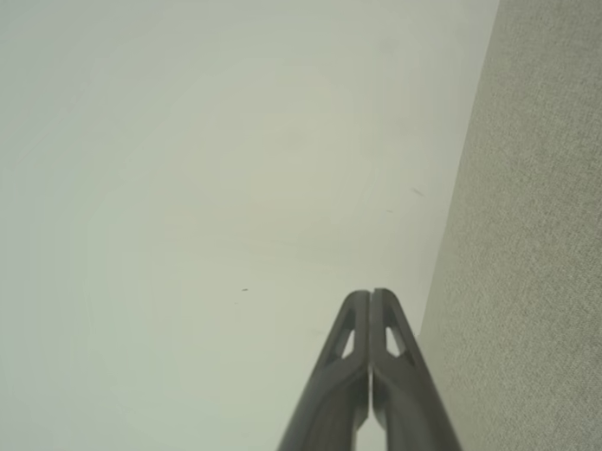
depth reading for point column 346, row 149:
53 centimeters
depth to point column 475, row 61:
52 centimeters
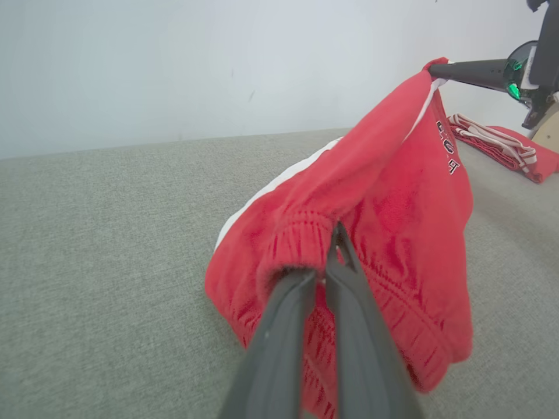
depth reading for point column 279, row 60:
50 centimeters
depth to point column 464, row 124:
46 centimeters
